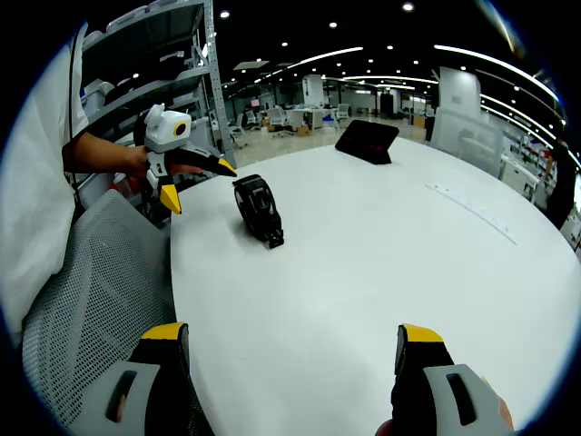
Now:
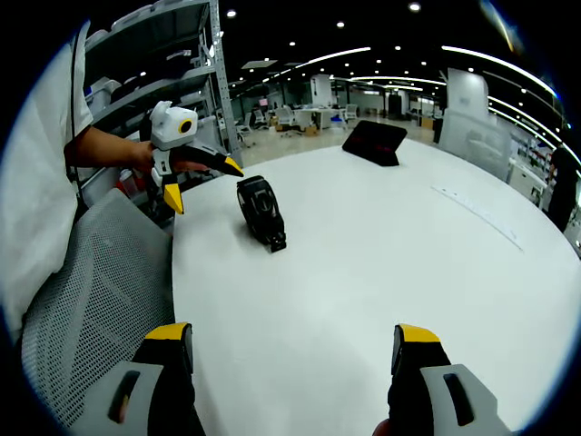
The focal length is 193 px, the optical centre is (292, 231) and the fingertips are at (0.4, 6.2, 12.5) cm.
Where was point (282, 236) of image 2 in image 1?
[280, 233]
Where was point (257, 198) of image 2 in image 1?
[255, 196]
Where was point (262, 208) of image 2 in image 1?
[260, 206]
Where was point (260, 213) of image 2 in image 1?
[259, 211]
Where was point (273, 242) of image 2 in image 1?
[271, 239]
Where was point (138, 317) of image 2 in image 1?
[135, 318]
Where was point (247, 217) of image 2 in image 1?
[244, 215]
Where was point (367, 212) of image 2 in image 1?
[362, 209]
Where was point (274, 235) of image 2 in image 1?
[272, 232]
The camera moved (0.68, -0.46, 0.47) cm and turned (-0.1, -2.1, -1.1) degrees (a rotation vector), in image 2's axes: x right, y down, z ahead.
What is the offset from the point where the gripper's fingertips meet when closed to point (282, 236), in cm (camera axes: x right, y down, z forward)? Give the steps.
Match in image 1: (280, 233)
Lens distortion: small
With the camera's turn undone = (280, 233) rotated by (0.1, 2.1, 1.1) degrees = (287, 232)
Parallax in x = 287 - 282 = 5 px, too small to triangulate
Depth ≈ 27.1 cm
Right of the camera = (x - centre x) * depth / focal length = (282 - 292) * 27.1 / 193 = -1.4 cm
Down from the camera = (y - centre y) * depth / focal length = (236 - 231) * 27.1 / 193 = 0.7 cm
From the fingertips = (right, down, depth) - fingertips = (-1.4, 0.7, 27.1) - (0.4, 6.2, 12.5) = (-1.8, -5.5, 14.6) cm
Would closing now pinch that exact spot? no
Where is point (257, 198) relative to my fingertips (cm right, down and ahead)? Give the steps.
Match in image 1: (255, 196)
Lens distortion: small
With the camera's turn undone = (255, 196) rotated by (0.1, 2.1, 1.1) degrees = (263, 195)
Parallax in x = 263 - 257 = 6 px, too small to triangulate
Depth ≈ 25.1 cm
Right of the camera = (x - centre x) * depth / focal length = (257 - 292) * 25.1 / 193 = -4.6 cm
Down from the camera = (y - centre y) * depth / focal length = (198 - 231) * 25.1 / 193 = -4.3 cm
From the fingertips = (right, down, depth) - fingertips = (-4.6, -4.3, 25.1) - (0.4, 6.2, 12.5) = (-5.0, -10.5, 12.6) cm
Would closing now pinch that exact spot? no
